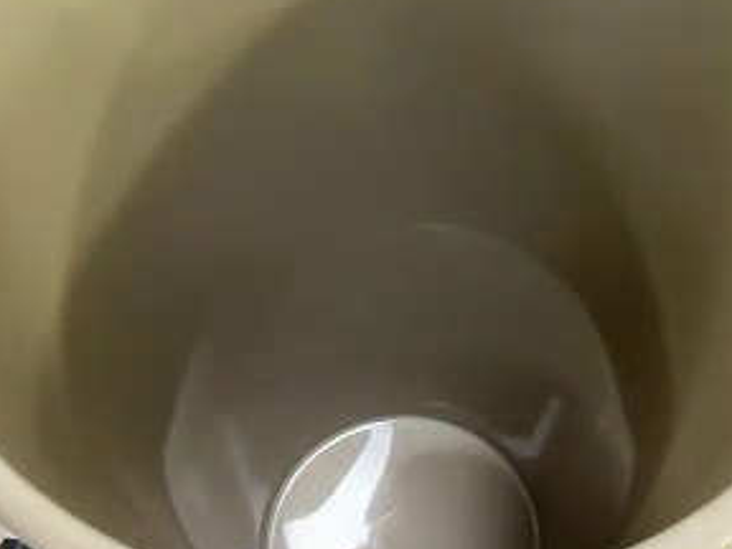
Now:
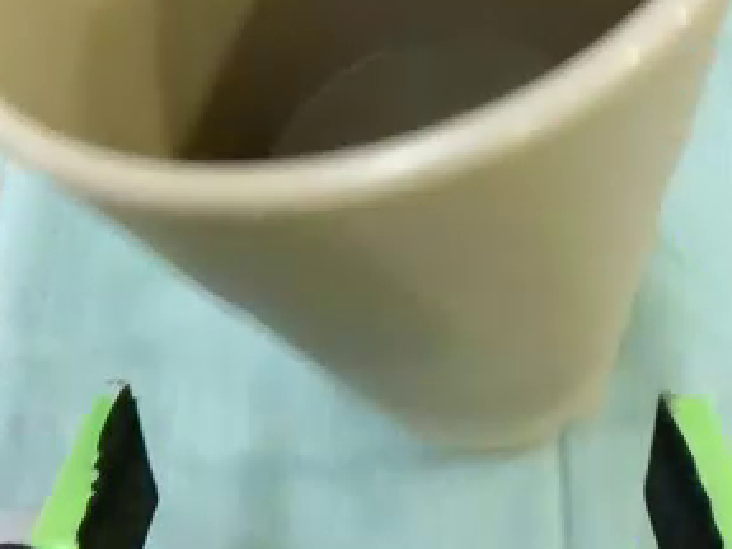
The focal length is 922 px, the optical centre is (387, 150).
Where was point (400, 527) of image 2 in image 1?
out of view
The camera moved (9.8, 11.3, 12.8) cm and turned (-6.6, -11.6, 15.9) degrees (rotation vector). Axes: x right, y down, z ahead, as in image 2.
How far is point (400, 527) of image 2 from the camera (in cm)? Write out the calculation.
In image 1: out of view, so can't triangulate
Depth by eye ≈ 19.3 cm
